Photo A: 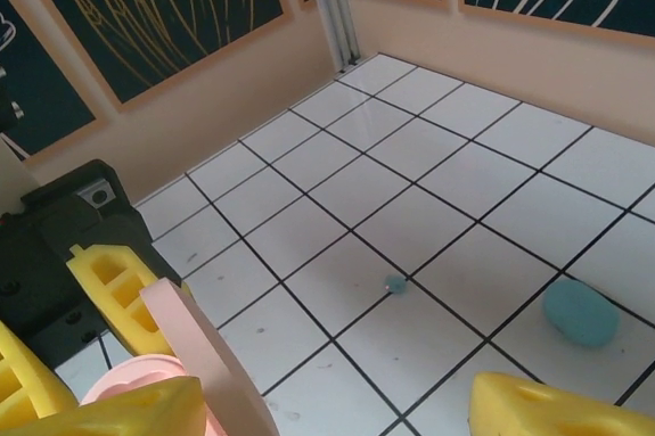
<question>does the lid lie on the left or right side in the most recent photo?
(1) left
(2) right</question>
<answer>1</answer>
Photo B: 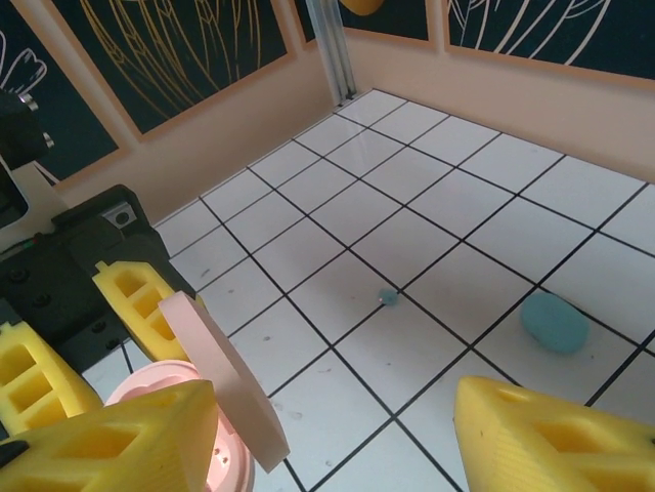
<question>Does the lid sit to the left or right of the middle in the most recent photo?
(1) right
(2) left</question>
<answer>2</answer>
